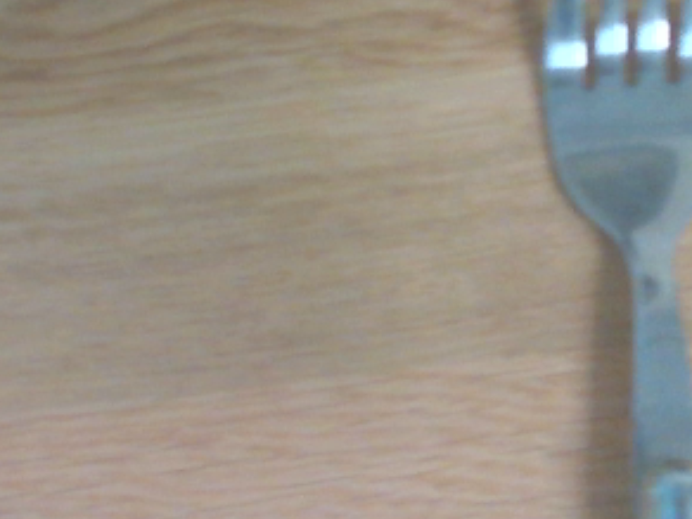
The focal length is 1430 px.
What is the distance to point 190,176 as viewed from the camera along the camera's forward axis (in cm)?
24.1

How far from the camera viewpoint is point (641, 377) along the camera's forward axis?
0.229 meters

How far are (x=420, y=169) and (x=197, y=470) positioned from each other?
61 mm

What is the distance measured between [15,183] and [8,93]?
0.052 feet

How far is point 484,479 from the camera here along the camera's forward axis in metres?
0.236

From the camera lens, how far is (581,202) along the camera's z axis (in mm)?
237

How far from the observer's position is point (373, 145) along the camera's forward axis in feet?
0.793

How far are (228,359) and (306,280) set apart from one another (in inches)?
0.72

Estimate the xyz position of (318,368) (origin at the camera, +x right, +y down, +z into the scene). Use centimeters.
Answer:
(-0.5, 1.8, 23.8)

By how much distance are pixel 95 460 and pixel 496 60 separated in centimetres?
9.4

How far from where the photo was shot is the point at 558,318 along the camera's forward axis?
239 millimetres

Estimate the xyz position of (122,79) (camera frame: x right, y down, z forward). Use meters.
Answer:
(-0.038, -0.031, 0.242)

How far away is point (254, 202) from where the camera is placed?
0.789ft

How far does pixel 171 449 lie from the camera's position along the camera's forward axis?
0.236 m

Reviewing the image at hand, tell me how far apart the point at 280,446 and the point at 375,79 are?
0.063 m

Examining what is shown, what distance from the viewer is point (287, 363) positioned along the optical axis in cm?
23.8

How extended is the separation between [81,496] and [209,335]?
3.3 centimetres

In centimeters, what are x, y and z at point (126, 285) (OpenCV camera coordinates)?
(-3.6, 0.5, 23.9)
